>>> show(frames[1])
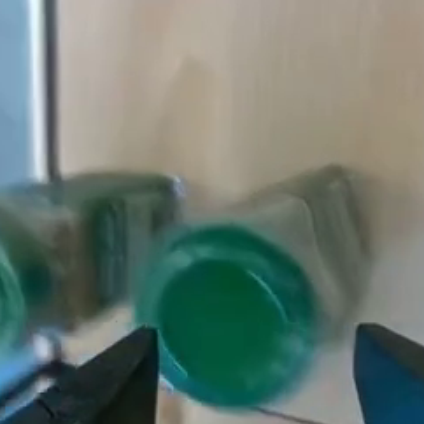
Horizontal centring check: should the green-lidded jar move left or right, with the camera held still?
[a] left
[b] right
[b]

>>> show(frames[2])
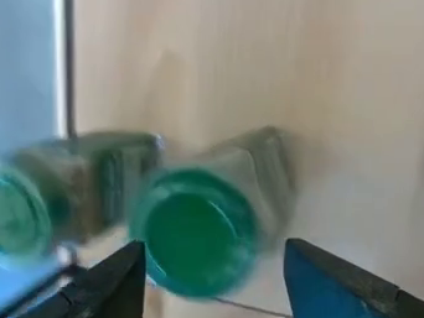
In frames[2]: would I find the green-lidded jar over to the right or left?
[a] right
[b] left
[b]

